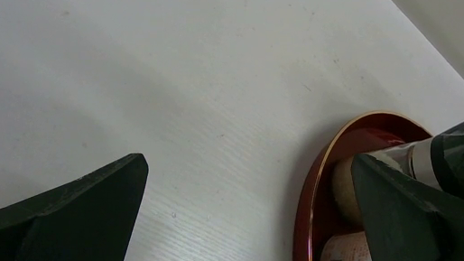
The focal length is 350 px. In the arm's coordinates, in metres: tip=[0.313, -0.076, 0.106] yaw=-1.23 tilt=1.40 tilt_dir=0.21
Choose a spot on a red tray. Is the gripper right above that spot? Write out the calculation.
Red tray: pixel (372, 131)
Where the gripper would land: (158, 204)
Offset right in the image ≈ 0.217 m
Offset up in the image ≈ 0.107 m
Image right, in the arm's axes = (cos(yaw), sin(yaw)) = (cos(-1.23), sin(-1.23)) = (0.334, -0.942)
Image up, in the arm's axes = (-sin(yaw), cos(yaw)) = (0.942, 0.334)
Move = offset right × image right + offset up × image up = 0.217 × (0.334, -0.942) + 0.107 × (0.942, 0.334) = (0.173, -0.169) m
Goal = tip + move = (0.313, -0.076) + (0.173, -0.169) = (0.486, -0.245) m
Length of the move = √(0.173² + (-0.169)²) = 0.242 m
Lined up (within 0.02 m)? 0.242 ≥ 0.02, so no
